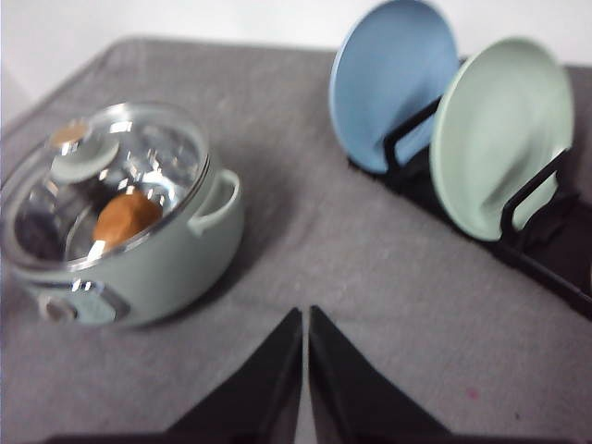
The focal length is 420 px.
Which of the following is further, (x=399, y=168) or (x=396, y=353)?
(x=399, y=168)

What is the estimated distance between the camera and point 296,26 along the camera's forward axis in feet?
2.627

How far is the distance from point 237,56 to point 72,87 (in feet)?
1.178

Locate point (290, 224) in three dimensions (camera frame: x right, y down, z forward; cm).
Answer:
(-1.7, 0.4, 53.3)

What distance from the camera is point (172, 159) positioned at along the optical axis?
0.525 metres

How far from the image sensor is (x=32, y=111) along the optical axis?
0.849 meters

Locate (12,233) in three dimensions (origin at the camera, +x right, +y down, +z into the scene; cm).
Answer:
(-29.9, 1.3, 43.1)

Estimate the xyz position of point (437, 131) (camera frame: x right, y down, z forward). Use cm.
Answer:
(11.9, -7.9, 37.3)

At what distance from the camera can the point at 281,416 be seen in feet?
0.254

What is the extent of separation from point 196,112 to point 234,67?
0.143 metres

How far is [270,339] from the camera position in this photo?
0.336 feet

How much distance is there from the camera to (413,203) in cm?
51.8

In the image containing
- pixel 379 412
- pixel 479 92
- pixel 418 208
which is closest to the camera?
pixel 379 412

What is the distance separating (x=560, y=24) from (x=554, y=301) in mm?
429

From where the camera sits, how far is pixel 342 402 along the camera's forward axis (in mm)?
75

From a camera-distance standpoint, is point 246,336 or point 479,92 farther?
point 246,336

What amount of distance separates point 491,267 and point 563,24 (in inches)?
16.02

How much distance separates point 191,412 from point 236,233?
407mm

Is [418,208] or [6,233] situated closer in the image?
[6,233]

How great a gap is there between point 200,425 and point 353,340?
36.9 cm

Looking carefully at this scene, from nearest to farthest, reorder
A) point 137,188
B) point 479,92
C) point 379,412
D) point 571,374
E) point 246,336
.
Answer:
1. point 379,412
2. point 571,374
3. point 479,92
4. point 246,336
5. point 137,188

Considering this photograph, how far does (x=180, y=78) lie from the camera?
32.62 inches

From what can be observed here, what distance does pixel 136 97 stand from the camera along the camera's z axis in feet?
2.657
